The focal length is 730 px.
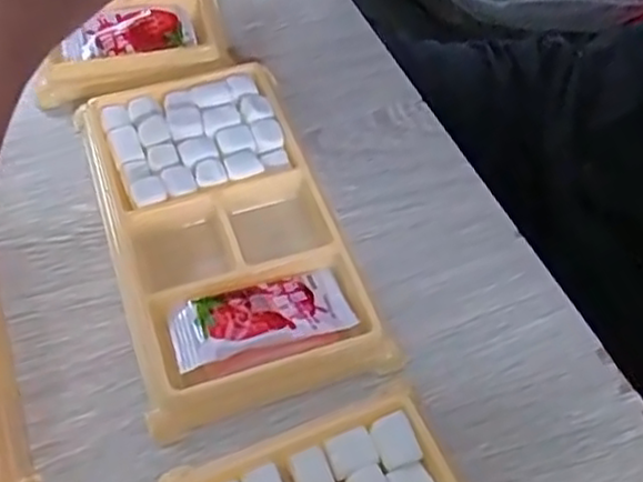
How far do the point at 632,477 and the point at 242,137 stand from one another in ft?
0.543

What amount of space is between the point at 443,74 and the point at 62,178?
30.9 centimetres

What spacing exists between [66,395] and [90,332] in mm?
22

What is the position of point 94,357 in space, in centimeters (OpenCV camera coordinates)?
(-7.1, 3.6, 22.6)

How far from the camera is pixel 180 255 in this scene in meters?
0.244

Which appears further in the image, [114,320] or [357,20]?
[357,20]

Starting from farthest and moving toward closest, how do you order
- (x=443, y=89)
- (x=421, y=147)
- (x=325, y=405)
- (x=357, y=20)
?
(x=443, y=89) > (x=357, y=20) > (x=421, y=147) > (x=325, y=405)

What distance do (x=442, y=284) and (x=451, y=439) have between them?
5.2 cm

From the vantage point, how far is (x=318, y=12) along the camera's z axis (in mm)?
321

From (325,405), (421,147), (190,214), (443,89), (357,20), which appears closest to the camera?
(325,405)

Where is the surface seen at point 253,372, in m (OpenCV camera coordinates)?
(-0.020, 0.039, 0.215)

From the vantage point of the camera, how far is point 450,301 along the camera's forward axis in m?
0.245

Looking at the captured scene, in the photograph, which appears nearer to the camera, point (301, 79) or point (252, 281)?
point (252, 281)

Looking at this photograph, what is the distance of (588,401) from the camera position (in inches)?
9.00

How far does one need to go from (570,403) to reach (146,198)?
0.492 feet

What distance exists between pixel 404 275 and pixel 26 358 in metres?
0.125

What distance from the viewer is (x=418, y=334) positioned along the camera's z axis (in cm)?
23.7

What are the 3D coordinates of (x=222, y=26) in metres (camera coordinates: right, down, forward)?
(-0.042, -0.091, 0.308)

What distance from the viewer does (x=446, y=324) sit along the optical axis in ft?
0.787

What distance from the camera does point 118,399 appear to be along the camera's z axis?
0.719 feet

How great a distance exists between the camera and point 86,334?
230mm

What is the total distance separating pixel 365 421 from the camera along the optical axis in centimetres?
21.1

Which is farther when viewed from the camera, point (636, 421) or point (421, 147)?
point (421, 147)
